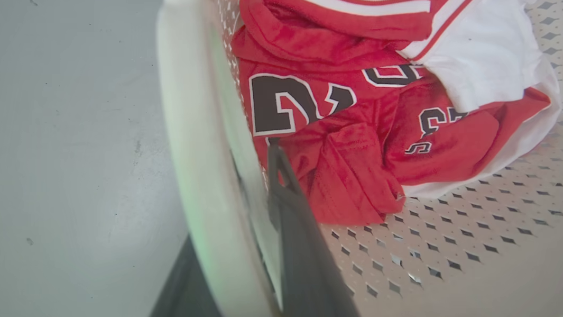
Now find how far pixel (313, 21) is from pixel (391, 264). Give it in inches. Answer: 6.9in
If you measured from the camera, how much farther would pixel (487, 204) be than pixel (391, 264) (inches)? Answer: 1.1in
Which has more distance from the camera: pixel (461, 313) or pixel (404, 213)? Answer: pixel (404, 213)
Tell me if pixel (535, 32) is beyond 5in from the camera. (Y/N) Answer: Y
How far back from the lens is pixel (286, 37) (inches)? Answer: 7.5in
does pixel (313, 21) exceed 6in in distance from the camera
(Y/N) Answer: Y
